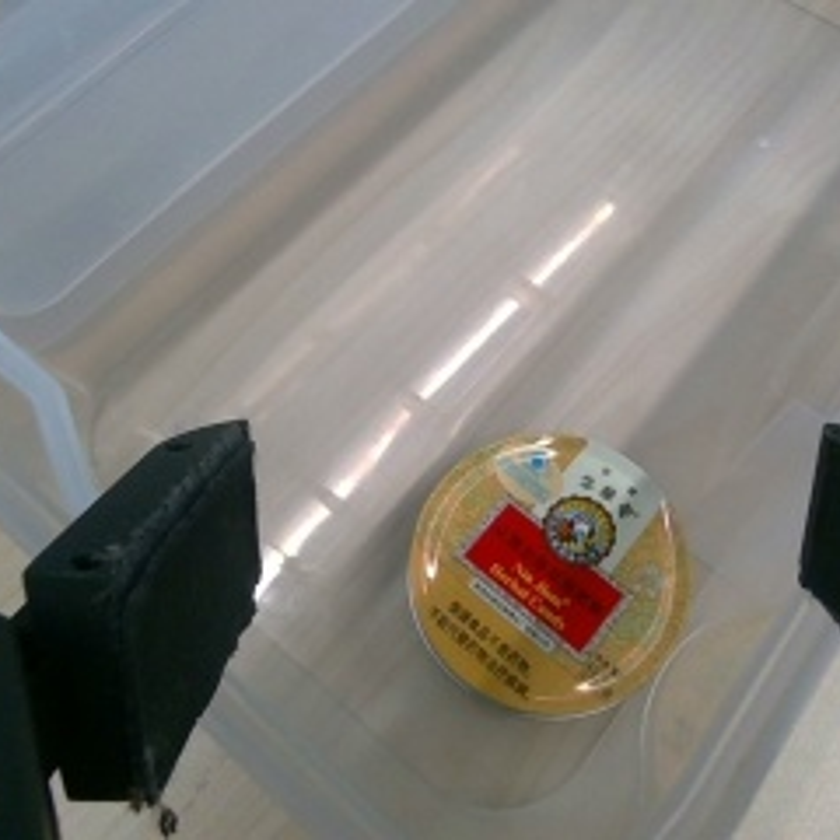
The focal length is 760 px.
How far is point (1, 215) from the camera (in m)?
0.261
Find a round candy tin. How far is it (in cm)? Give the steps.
Location: (551, 568)
Endpoints: (551, 435), (551, 715)
Apparent span = 715 - 435 = 280 px
Actual span ~ 6.9 cm
Distance = focal length * actual span / apparent span = 760 * 6.9 / 280 = 18.7 cm
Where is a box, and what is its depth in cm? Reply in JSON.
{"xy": [411, 229], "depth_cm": 25.9}
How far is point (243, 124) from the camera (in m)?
0.277
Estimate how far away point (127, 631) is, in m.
0.065
